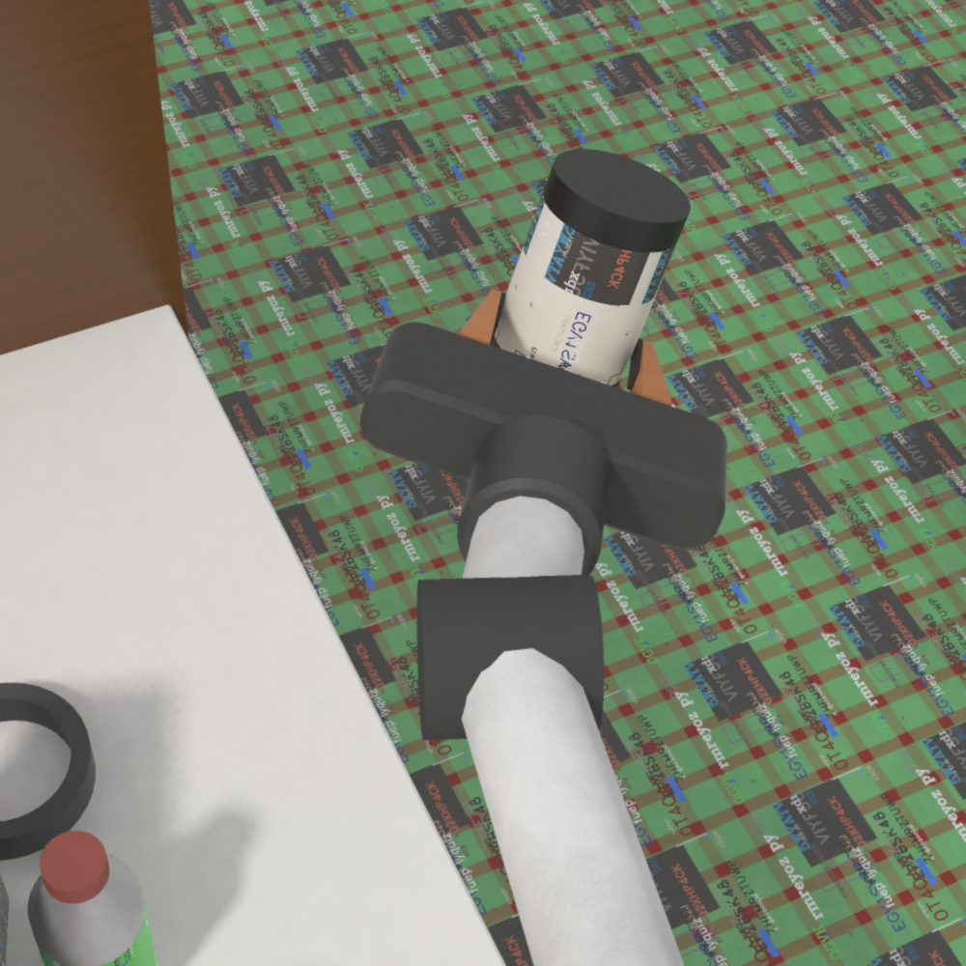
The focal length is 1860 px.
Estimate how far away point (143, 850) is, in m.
1.001
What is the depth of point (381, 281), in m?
2.505
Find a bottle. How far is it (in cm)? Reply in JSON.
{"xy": [592, 264], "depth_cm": 80.2}
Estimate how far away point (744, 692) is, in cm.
213.0
